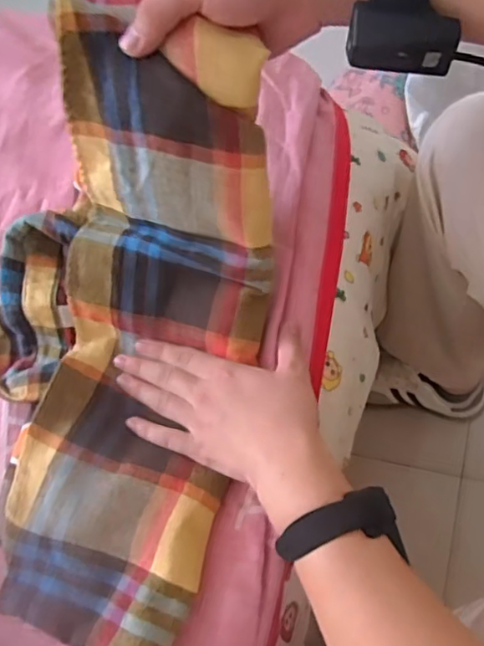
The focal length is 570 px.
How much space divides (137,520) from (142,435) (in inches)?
2.87

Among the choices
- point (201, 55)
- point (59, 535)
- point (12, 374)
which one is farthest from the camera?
point (12, 374)

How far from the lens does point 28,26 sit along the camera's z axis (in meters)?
0.729

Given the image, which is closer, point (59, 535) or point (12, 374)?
point (59, 535)

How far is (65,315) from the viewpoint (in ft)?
1.741

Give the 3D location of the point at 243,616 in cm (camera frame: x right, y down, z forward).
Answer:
(0.2, 22.7, 42.2)

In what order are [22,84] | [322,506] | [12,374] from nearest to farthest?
[322,506], [12,374], [22,84]

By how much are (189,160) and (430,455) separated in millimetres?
695

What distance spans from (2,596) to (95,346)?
209 millimetres

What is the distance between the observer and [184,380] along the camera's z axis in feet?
1.625

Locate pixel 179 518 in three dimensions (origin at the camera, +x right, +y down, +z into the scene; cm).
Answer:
(-4.6, 15.4, 44.4)

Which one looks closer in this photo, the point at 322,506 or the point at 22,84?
the point at 322,506

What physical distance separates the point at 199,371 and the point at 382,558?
0.217m

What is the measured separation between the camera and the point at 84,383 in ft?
1.668

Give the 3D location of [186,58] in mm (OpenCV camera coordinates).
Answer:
(-31, -169, 414)

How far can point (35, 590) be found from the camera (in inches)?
17.87

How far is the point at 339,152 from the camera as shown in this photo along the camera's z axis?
60.9 centimetres

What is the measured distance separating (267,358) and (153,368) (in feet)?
0.322

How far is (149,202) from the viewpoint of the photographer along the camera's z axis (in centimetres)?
47.9

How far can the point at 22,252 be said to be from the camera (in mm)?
543

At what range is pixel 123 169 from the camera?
0.475 metres

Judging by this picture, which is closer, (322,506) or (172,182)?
(322,506)

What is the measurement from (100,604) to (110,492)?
0.272 ft
